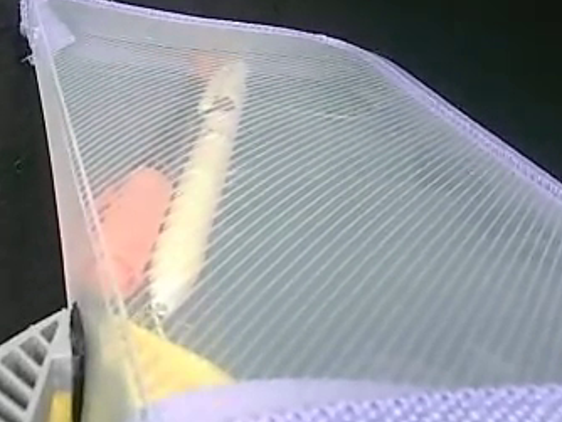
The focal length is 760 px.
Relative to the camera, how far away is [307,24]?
11.38 inches

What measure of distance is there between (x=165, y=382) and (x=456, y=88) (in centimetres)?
24.8

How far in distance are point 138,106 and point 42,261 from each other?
0.253 ft

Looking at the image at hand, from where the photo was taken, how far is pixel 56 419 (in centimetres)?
9.5

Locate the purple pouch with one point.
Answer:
(369,244)

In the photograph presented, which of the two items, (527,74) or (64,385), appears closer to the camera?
(64,385)

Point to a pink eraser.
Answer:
[127, 227]

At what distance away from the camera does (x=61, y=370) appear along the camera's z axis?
0.10 meters

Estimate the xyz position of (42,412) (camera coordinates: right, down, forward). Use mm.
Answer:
(-28, 24, 89)

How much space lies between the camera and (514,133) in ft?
1.03

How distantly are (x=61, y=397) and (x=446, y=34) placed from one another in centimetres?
24.9

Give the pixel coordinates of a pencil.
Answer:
(194, 195)

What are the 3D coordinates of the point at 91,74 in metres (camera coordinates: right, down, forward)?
(-0.052, -0.037, 0.204)

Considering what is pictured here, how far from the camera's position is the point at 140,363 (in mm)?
89

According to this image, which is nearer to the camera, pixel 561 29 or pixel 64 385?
pixel 64 385

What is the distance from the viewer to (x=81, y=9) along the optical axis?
241 mm

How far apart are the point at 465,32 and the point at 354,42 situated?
46mm

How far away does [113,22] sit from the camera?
0.23 meters

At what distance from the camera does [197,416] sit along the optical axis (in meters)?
0.08
